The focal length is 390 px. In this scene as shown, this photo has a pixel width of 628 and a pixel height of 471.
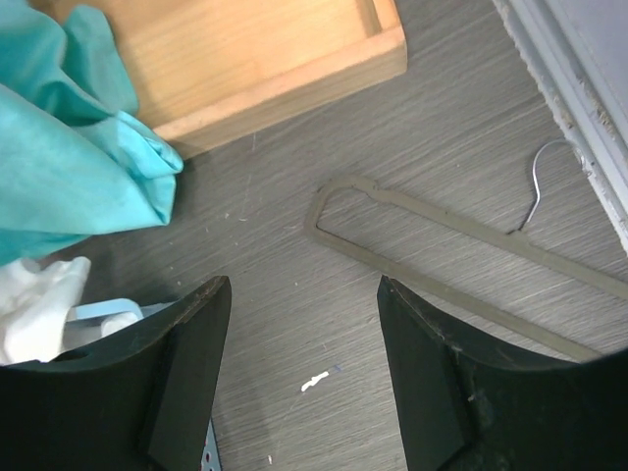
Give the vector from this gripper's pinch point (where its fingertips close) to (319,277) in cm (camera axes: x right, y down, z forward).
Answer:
(1.2, 1.7, 20.8)

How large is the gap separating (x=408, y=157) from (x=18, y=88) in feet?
1.120

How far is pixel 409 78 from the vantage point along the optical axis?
0.337m

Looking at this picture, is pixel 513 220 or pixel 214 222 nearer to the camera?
pixel 513 220

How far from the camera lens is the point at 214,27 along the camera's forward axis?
0.377 meters

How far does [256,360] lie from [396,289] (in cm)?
27.9

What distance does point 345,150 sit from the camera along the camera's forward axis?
35.1 centimetres

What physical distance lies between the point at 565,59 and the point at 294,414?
0.389m

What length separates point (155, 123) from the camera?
1.292 feet

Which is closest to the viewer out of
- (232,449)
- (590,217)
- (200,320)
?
(200,320)

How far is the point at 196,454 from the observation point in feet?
0.352

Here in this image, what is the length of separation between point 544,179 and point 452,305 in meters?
0.127

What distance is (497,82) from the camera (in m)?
0.320

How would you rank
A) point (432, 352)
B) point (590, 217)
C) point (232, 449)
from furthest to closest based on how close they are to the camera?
point (232, 449) > point (590, 217) > point (432, 352)

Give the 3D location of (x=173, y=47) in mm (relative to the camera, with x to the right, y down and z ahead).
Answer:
(-138, -195, 388)

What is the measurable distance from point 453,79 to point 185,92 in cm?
25.4

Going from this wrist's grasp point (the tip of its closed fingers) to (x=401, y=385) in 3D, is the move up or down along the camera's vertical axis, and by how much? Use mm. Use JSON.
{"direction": "down", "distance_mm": 25}

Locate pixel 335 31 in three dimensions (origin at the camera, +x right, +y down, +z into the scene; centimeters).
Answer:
(2.4, -18.9, 34.8)

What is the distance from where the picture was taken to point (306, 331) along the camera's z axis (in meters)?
0.361

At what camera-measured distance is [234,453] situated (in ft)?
1.243

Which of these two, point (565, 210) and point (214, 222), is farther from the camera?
point (214, 222)

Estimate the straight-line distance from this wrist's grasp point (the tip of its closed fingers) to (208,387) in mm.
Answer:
50

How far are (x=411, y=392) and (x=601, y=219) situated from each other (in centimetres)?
28.8

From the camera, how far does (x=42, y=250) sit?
35.2 cm

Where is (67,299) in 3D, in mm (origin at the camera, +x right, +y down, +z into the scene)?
(-208, 51, 329)

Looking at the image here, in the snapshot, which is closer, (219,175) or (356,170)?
(356,170)

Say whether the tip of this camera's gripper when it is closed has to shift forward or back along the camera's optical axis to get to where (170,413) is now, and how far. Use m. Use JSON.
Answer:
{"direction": "back", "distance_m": 0.062}
